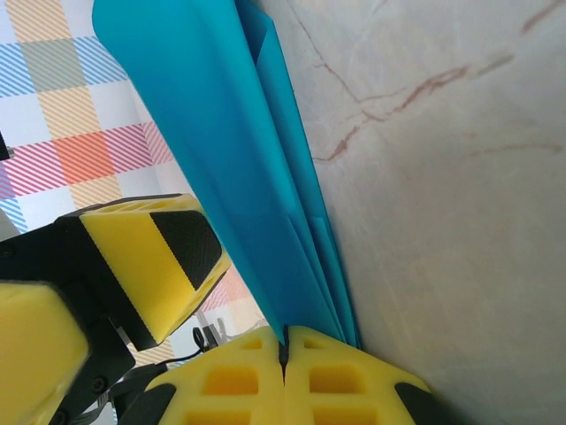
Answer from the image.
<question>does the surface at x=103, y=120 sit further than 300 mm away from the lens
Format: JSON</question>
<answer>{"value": true}</answer>
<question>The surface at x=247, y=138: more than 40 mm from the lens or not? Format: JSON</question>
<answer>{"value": true}</answer>
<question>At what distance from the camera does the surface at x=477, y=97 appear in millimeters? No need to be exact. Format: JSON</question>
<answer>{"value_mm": 39}</answer>
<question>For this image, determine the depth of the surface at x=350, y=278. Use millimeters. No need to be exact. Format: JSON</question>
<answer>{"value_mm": 79}</answer>
